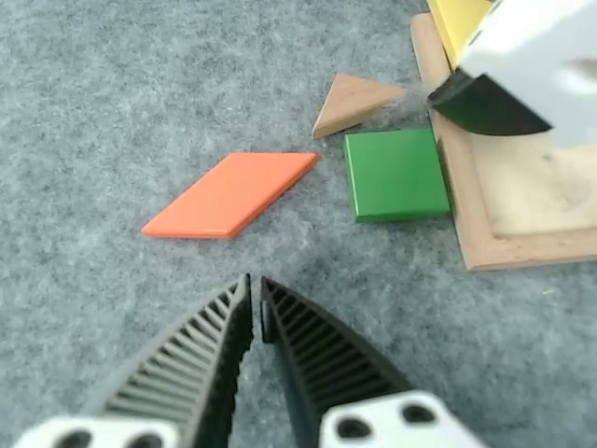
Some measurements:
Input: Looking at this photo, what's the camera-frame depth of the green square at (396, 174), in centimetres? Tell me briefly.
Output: 15.4 cm or so.
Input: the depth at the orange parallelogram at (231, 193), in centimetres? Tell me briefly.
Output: Depth: 15.7 cm.
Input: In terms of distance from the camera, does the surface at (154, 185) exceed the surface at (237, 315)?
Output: yep
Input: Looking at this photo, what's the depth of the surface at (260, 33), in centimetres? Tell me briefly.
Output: It's roughly 19.3 cm from the lens.
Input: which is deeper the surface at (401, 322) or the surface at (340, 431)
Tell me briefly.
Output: The surface at (401, 322) lies farther out.
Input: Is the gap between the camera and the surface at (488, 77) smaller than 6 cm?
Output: nope
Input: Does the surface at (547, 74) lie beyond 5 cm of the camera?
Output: yep
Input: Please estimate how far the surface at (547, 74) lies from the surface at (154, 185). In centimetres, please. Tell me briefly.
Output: It comes to 13.6 cm.
